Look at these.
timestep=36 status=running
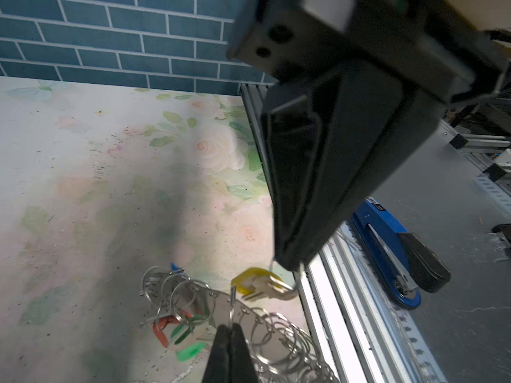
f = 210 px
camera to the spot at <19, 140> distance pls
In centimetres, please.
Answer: Approx. 32.0 cm.
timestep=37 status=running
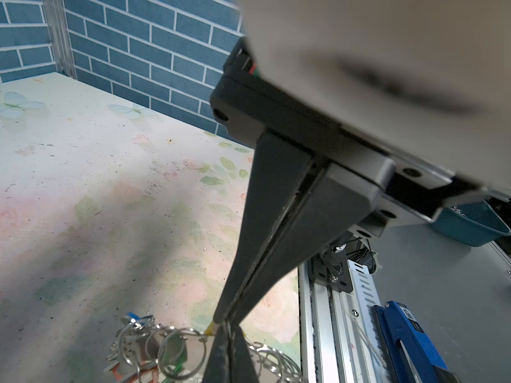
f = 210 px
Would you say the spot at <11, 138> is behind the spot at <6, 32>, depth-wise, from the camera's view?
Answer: No.
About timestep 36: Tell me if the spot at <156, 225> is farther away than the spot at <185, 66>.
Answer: No.
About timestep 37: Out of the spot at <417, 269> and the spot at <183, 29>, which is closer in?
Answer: The spot at <417, 269>.
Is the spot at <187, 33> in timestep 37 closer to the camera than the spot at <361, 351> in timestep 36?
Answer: No.
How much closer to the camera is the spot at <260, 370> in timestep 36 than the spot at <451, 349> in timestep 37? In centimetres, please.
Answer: 14.3 cm.
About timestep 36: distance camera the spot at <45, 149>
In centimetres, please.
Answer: Approx. 31.9 cm.
